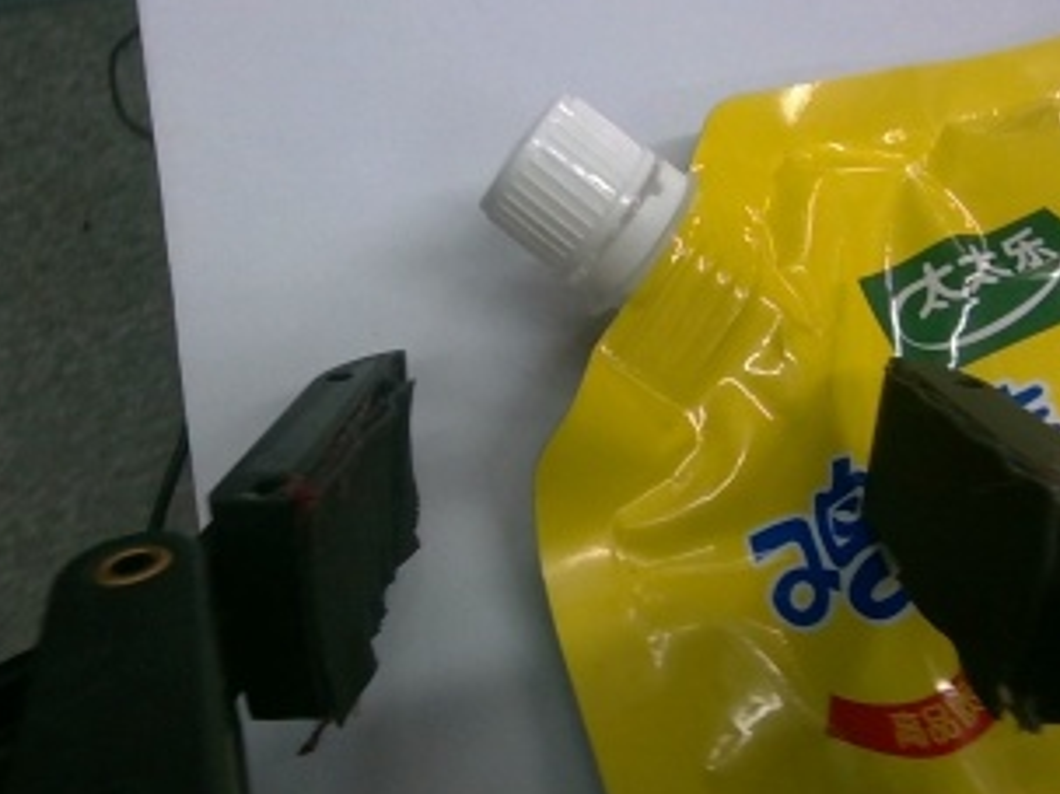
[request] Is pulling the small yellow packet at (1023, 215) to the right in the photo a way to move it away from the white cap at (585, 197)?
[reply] yes
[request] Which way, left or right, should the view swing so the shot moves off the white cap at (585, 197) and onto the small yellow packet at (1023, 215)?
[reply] right
